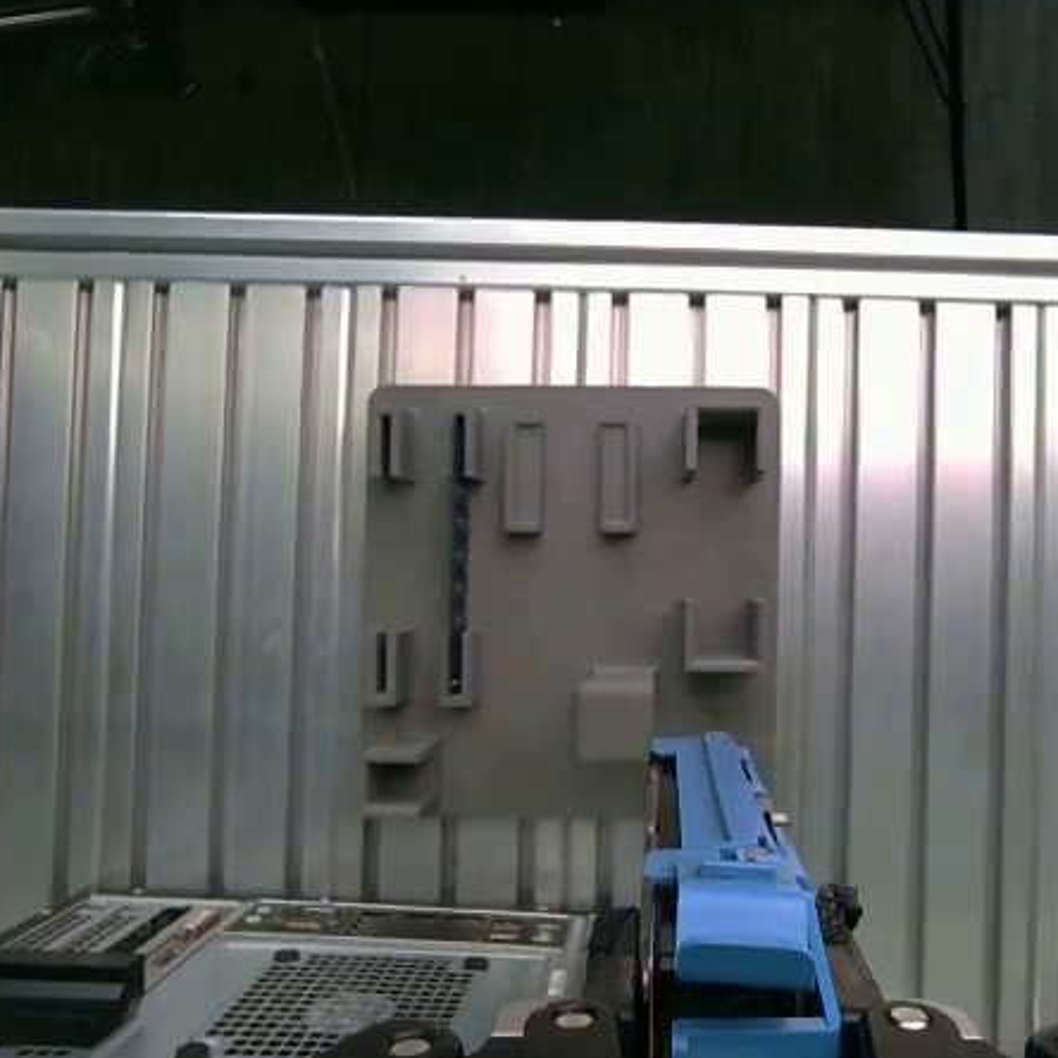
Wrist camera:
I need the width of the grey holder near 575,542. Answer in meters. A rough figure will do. That'd be about 0.20m.
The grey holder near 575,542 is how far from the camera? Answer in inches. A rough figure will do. I'd say 18in.
